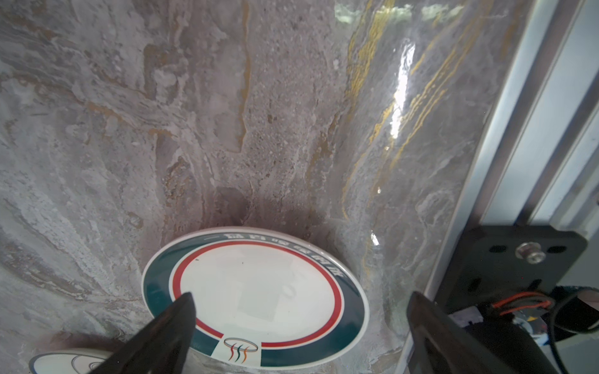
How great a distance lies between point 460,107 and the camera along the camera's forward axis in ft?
0.35

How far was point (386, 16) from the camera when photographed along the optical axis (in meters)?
0.09

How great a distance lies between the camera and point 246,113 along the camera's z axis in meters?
0.12

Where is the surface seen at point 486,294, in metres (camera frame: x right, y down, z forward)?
(0.136, 0.073, 0.159)

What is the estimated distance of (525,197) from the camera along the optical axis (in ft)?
0.43

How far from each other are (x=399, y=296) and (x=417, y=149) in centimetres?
12.7

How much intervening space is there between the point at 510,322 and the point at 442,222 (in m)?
0.10

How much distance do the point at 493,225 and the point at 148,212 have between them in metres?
0.24

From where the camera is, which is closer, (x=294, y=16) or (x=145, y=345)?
(x=145, y=345)

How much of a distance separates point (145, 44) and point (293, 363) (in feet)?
0.88

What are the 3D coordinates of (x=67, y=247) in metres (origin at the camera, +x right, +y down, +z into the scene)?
(-0.190, 0.046, 0.179)

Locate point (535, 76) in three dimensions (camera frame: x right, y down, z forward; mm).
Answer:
(110, -49, 99)

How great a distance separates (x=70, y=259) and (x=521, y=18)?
33.0 centimetres

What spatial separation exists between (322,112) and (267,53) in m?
0.04

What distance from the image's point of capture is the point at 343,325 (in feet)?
0.62

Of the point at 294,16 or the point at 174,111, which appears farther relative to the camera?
the point at 174,111

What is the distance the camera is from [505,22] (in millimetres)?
90

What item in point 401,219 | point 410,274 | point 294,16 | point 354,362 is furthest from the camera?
point 354,362

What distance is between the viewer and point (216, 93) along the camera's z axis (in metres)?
0.11

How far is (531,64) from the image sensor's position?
97mm

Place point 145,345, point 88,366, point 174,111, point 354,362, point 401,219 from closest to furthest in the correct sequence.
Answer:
point 145,345, point 174,111, point 401,219, point 354,362, point 88,366

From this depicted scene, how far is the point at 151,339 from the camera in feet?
0.23
